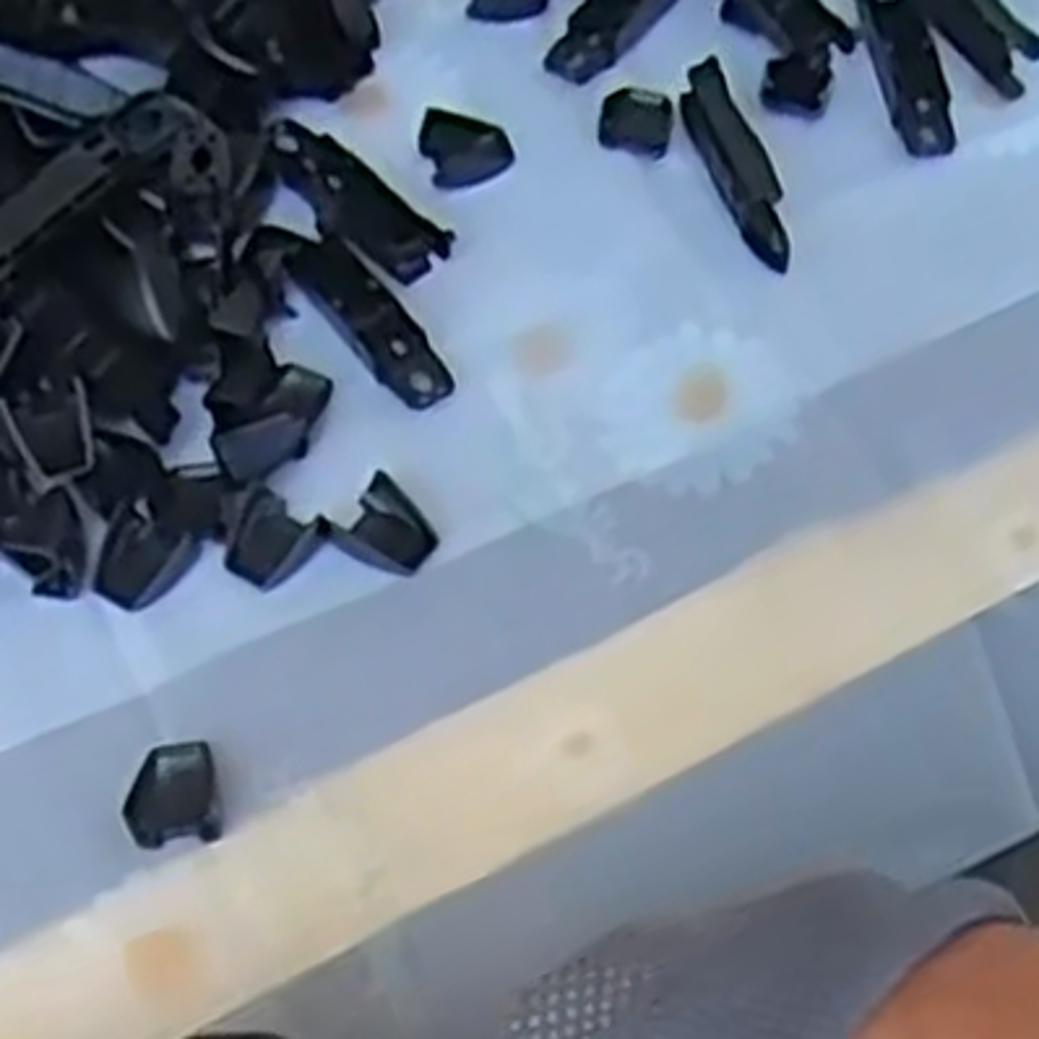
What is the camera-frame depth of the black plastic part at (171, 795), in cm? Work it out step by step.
Edge pixels: (161, 745), (161, 848)
Real span across the view ≈ 2.2 cm
Apparent span = 848 - 745 = 103 px
Focal length ≈ 1730 px
Distance from the camera = focal length · real span / apparent span = 1730 · 2.2 / 103 = 37.0 cm
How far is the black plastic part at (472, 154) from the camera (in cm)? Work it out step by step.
Edge pixels: (418, 149), (513, 149)
Real span across the view ≈ 2.5 cm
Apparent span = 513 - 418 = 95 px
Distance from the camera = focal length · real span / apparent span = 1730 · 2.5 / 95 = 45.5 cm
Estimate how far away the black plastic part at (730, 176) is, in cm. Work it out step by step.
Edge pixels: (689, 71), (789, 263)
Real span across the view ≈ 5.7 cm
Apparent span = √((789 - 689)² + (263 - 71)²) = 216 px
Distance from the camera = focal length · real span / apparent span = 1730 · 5.7 / 216 = 45.7 cm
